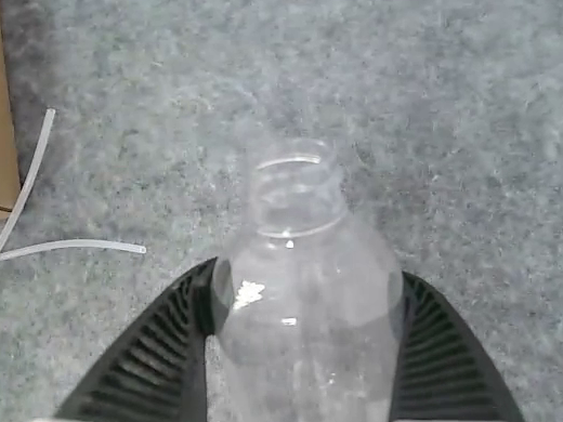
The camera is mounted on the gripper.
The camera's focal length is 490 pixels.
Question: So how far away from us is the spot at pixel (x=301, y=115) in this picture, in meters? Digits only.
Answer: 0.223

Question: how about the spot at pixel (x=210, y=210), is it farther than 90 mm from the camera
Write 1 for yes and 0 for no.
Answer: 1

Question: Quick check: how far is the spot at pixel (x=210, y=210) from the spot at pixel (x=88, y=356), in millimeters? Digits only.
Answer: 81

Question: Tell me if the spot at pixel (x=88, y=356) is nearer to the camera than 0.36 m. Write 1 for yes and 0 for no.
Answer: 1

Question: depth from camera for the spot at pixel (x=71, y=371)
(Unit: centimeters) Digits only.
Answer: 21.7

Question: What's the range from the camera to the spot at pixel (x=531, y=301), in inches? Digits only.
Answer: 7.8

